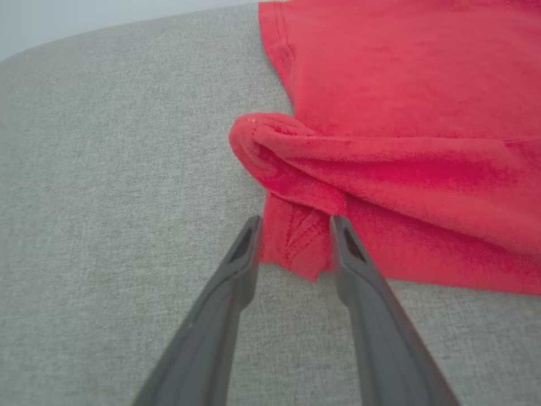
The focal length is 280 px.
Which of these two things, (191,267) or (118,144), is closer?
(191,267)

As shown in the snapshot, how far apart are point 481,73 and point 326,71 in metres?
0.094

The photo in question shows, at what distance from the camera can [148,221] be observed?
0.482 ft

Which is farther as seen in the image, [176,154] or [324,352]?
[176,154]

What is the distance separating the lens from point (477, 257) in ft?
0.359

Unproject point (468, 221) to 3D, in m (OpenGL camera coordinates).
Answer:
(0.080, -0.008, -0.107)

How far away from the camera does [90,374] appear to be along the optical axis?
12.3cm

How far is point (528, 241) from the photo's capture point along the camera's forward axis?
101mm

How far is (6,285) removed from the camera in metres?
0.151

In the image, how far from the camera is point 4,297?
0.487 ft

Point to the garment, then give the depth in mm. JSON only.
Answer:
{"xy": [469, 170], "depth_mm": 121}

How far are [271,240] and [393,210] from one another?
54mm

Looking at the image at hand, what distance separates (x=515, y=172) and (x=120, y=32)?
0.317 m

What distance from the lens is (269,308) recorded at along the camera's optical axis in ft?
0.385

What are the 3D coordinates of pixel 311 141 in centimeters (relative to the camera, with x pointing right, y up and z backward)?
(1.6, 2.5, -11.1)

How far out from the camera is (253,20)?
0.717 ft

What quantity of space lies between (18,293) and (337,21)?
26.0 centimetres
